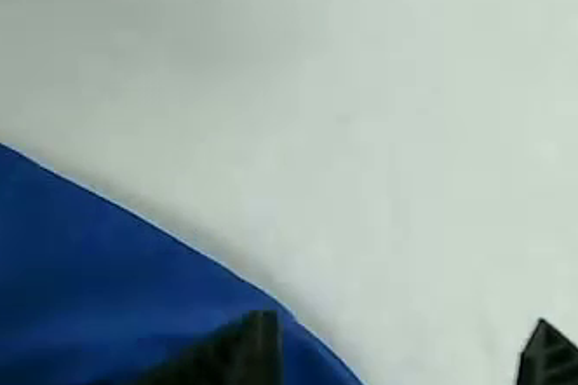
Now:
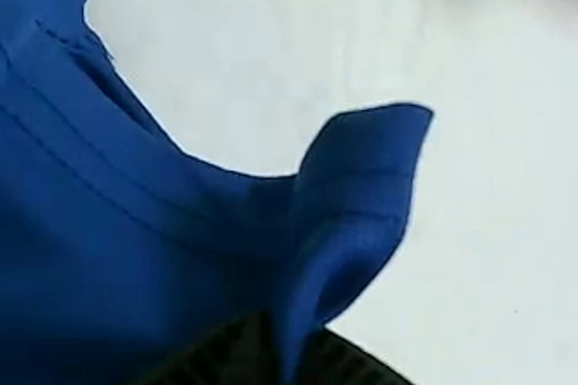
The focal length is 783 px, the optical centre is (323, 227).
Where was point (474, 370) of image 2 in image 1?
out of view
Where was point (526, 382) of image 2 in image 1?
out of view
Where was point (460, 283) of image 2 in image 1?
out of view
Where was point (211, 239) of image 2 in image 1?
out of view
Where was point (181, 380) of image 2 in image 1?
on the gripper
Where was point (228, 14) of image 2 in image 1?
out of view
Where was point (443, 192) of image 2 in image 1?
out of view
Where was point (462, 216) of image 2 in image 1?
out of view
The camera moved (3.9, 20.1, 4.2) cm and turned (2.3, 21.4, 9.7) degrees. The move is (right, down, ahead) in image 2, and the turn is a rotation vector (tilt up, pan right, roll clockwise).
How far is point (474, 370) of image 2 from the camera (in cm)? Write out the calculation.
Same point in image 1: out of view, so can't triangulate
Depth by eye ~ 22.0 cm
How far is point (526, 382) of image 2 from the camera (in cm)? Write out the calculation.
Same point in image 1: out of view, so can't triangulate
Depth by eye ~ 22.6 cm
